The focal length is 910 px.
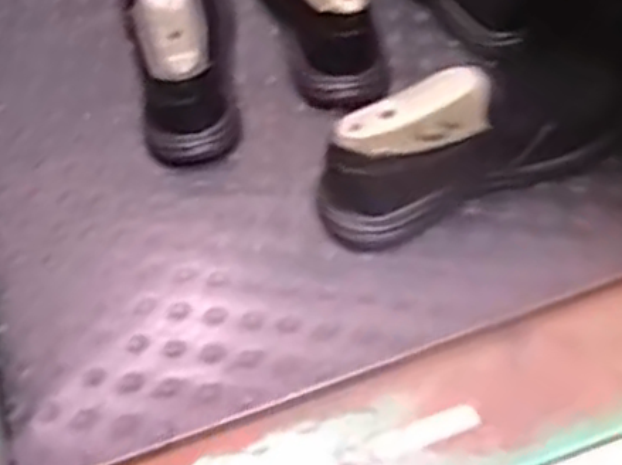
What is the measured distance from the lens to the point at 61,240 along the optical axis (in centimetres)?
76.0

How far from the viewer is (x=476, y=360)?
0.656 meters

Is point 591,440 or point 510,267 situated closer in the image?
point 591,440

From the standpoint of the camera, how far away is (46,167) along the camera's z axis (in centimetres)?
80.2

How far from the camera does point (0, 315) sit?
2.343 feet

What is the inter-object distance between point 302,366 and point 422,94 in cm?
22.1

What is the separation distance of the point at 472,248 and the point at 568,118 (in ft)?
0.555

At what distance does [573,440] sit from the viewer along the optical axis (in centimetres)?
62.0

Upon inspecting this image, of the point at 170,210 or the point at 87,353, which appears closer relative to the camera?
the point at 87,353

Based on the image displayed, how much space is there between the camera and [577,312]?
67.8 centimetres

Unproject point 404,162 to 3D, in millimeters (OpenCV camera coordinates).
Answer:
(70, -53, 693)

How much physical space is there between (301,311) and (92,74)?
33.8 cm

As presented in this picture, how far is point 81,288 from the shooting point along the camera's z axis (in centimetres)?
72.8

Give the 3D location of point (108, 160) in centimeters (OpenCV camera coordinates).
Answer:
(-18.3, -6.4, 80.9)

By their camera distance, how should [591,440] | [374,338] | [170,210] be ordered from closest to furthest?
[591,440]
[374,338]
[170,210]

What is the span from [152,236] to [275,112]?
0.563 feet

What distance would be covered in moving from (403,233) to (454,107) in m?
0.112

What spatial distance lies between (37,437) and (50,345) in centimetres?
7.6

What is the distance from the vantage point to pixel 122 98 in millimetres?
851

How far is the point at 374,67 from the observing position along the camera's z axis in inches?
32.74

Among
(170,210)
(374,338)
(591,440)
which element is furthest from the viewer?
(170,210)

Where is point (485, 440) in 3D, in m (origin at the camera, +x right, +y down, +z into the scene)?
(0.115, 0.137, 0.621)

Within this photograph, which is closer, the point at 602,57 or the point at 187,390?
the point at 187,390
